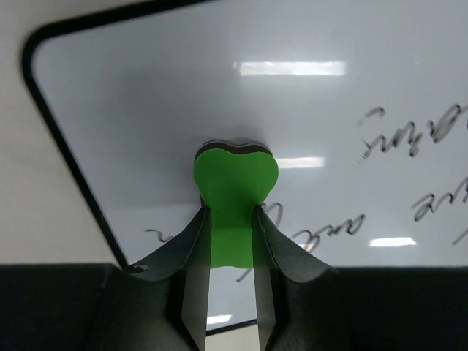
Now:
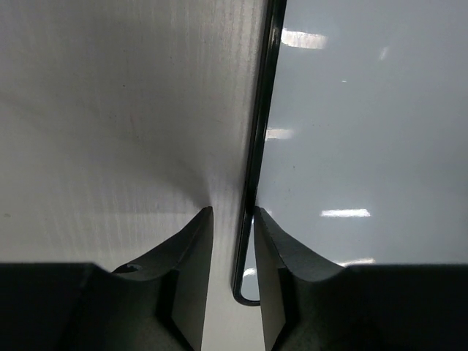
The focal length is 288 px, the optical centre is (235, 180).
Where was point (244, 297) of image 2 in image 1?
hidden
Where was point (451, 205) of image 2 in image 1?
[383, 201]
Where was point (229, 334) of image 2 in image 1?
out of view
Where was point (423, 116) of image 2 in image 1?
[302, 110]
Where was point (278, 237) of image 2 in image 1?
on the gripper
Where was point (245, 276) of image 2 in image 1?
hidden
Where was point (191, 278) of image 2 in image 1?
on the gripper
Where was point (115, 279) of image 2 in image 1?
on the gripper
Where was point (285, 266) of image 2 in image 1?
on the gripper
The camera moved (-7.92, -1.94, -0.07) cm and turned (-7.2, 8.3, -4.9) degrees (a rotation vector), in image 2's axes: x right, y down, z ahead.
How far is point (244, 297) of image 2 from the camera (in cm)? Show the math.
Match in image 1: hidden, so can't triangulate
Estimated depth ≈ 20.3 cm
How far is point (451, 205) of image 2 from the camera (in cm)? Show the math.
Match in image 1: (383, 201)
Lens distortion: small
Without the rotation = (383, 201) rotated by (7.2, -8.3, 4.9) degrees = (333, 175)
Disparity in x = 333 − 451 = -118 px
Pixels from centre = 333 − 235 = 98 px
Depth = (focal length × move right − pixels from centre × move ahead) ÷ disparity = (288 × (-7.92) − 98 × (-0.07)) ÷ (-118) = (-2280.96 − (-6.86)) ÷ (-118) = -2274.1 ÷ (-118) = 19.3 cm
